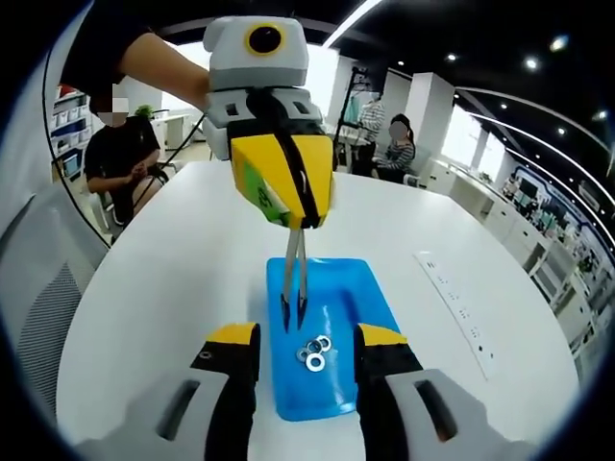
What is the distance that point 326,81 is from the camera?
3300mm

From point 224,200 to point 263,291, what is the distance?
0.834ft

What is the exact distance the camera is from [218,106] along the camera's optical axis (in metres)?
0.10

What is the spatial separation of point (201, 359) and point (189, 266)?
217 mm

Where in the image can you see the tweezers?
[290,268]

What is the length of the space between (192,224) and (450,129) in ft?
17.26

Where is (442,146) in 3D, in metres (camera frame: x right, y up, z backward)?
(2.880, 1.894, -3.372)

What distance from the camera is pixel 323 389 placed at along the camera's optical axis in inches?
5.97

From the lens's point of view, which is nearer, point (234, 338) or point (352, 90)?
point (234, 338)

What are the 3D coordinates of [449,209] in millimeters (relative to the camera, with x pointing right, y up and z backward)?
(574, 100, -682)

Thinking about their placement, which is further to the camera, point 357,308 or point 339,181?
point 339,181

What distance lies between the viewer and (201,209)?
36.2cm

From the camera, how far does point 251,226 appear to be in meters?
0.35

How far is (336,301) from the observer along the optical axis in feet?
0.82

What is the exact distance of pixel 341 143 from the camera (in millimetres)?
2031

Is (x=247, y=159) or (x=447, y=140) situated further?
(x=447, y=140)

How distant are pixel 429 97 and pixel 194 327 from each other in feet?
14.63

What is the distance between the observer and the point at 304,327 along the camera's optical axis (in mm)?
208
